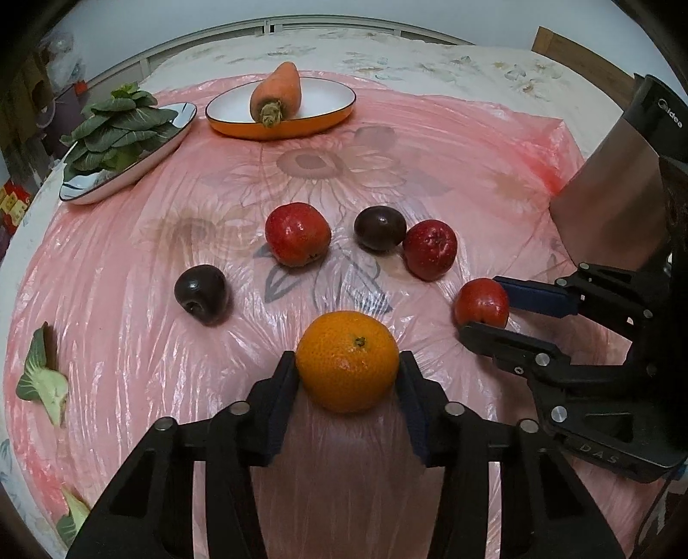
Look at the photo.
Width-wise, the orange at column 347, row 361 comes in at 42 millimeters.
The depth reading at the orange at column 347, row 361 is 95 millimeters.
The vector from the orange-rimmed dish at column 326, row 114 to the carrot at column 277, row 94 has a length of 50 millimeters.
